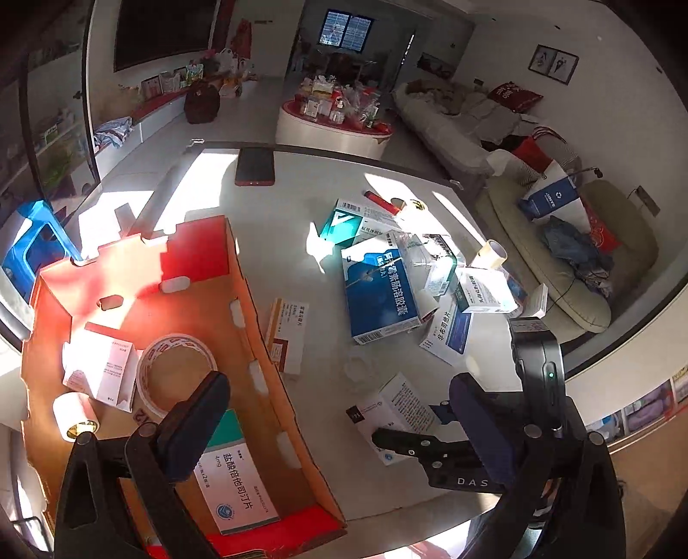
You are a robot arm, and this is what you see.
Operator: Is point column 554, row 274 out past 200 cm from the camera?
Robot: No.
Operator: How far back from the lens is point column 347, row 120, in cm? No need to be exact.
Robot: ~133 cm.
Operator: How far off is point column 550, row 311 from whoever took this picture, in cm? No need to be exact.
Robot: ~84 cm.
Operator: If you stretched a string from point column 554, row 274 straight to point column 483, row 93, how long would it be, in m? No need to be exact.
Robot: ~2.77 m.
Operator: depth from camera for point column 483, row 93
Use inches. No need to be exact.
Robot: ~82 in.
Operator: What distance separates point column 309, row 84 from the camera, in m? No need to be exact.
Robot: ~1.34 m.
